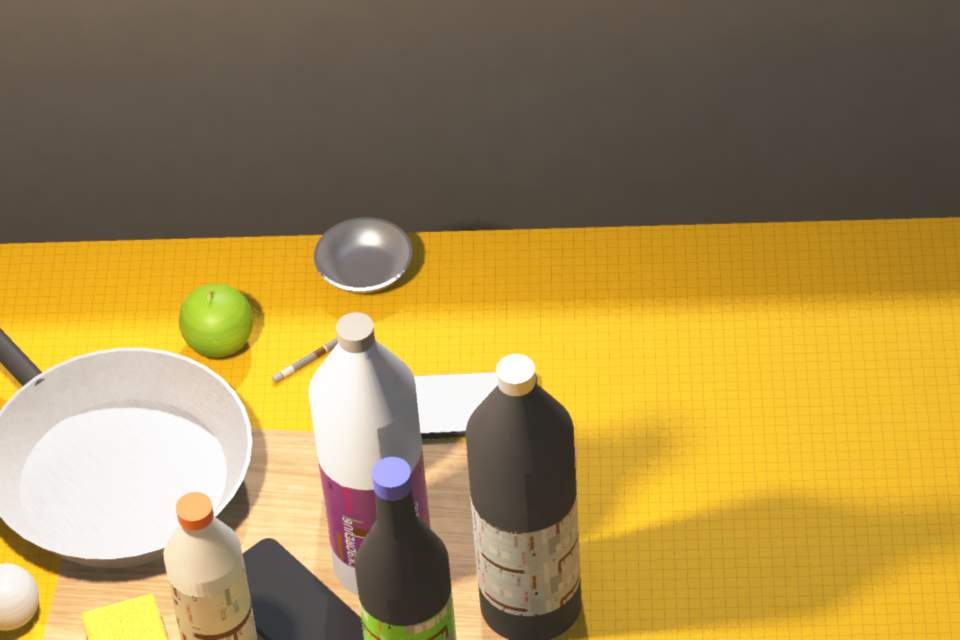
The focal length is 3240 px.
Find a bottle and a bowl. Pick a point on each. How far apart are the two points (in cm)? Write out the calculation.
Bottle: at (402, 566), depth ≈ 256.4 cm
Bowl: at (363, 255), depth ≈ 306.9 cm
Offset in the image plane ≈ 26.0 cm
Depth offset = 306.9 − 256.4 = 50.5 cm
Total distance = √(offset in the image plane² + depth offset²) = √(26.0² + 50.5²) = 56.8 cm
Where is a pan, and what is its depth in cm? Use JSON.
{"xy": [115, 450], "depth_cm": 292.8}
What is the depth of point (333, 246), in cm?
306.7
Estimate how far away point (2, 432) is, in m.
2.91
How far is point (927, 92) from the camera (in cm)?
324.8
